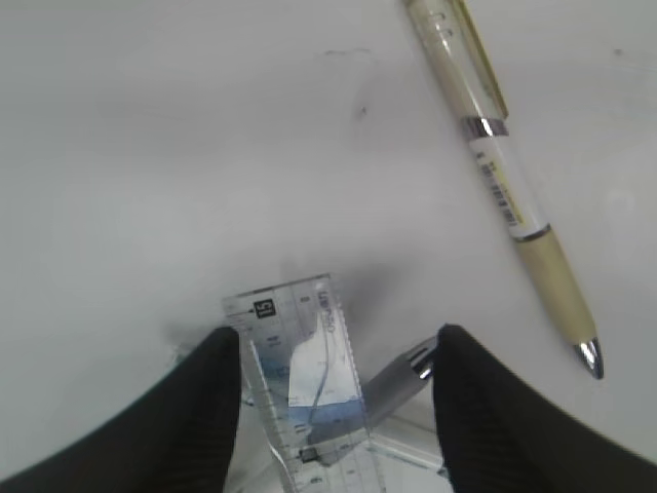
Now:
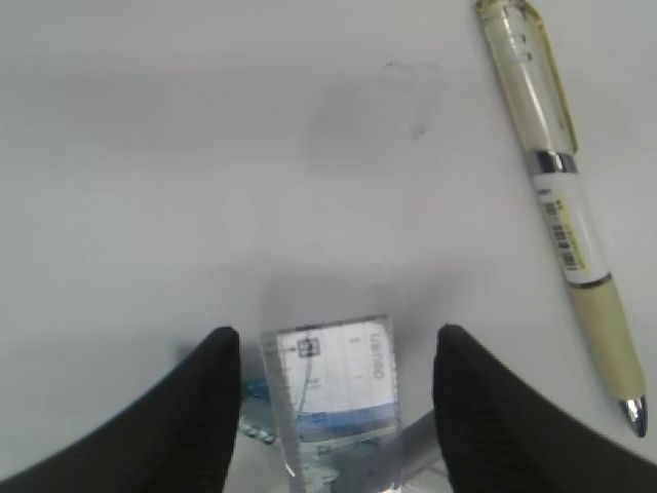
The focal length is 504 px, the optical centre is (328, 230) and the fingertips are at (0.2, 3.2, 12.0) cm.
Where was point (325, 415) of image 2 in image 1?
[288, 369]
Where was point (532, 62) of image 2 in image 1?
[453, 37]
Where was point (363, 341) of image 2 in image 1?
[313, 299]
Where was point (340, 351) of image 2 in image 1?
[293, 310]
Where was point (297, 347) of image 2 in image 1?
[254, 309]
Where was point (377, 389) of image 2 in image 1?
[330, 342]
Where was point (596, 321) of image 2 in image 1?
[543, 272]
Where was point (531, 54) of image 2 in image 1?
[451, 30]
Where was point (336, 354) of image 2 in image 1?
[290, 313]
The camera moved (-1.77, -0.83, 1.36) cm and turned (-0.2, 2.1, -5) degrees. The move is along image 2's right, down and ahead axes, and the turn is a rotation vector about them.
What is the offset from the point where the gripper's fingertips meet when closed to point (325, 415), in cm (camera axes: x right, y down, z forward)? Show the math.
Match in image 1: (288, 369)
Lens distortion: small
Without the rotation = (288, 369) rotated by (0.2, -2.1, 5) degrees = (257, 363)
Parallax in x = 257 − 325 = -68 px
Pixels from centre = 257 − 328 = -71 px
Depth = (focal length × move right − pixels from centre × move ahead) ÷ parallax = (504 × (-1.77) − (-71) × 1.36) ÷ (-68) = (-892.08 − (-96.56)) ÷ (-68) = -795.52 ÷ (-68) = 11.7 cm
Right of the camera = (x − centre x) × depth ÷ focal length = (325 − 328) × 11.7 ÷ 504 = -0.1 cm
Down from the camera = (y − centre y) × depth ÷ focal length = (415 − 230) × 11.7 ÷ 504 = 4.3 cm
Offset = (right, down, depth) − fingertips = (-0.1, 4.3, 11.7) − (0.2, 3.2, 12.0) = (-0.3, 1.1, -0.3) cm
Between the fingers? yes
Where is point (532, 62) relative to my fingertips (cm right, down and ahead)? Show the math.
Match in image 1: (453, 37)
Lens distortion: small
Without the rotation = (453, 37) rotated by (0.2, -2.1, 5) degrees = (450, 47)
Parallax in x = 450 − 532 = -82 px
Pixels from centre = 450 − 328 = 122 px
Depth = (focal length × move right − pixels from centre × move ahead) ÷ parallax = (504 × (-1.77) − 122 × 1.36) ÷ (-82) = (-892.08 − 165.92) ÷ (-82) = -1058 ÷ (-82) = 12.9 cm
Right of the camera = (x − centre x) × depth ÷ focal length = (532 − 328) × 12.9 ÷ 504 = 5.2 cm
Down from the camera = (y − centre y) × depth ÷ focal length = (62 − 230) × 12.9 ÷ 504 = -4.3 cm
Offset = (right, down, depth) − fingertips = (5.2, -4.3, 12.9) − (0.2, 3.2, 12.0) = (5.0, -7.5, 0.9) cm
Between the fingers? no
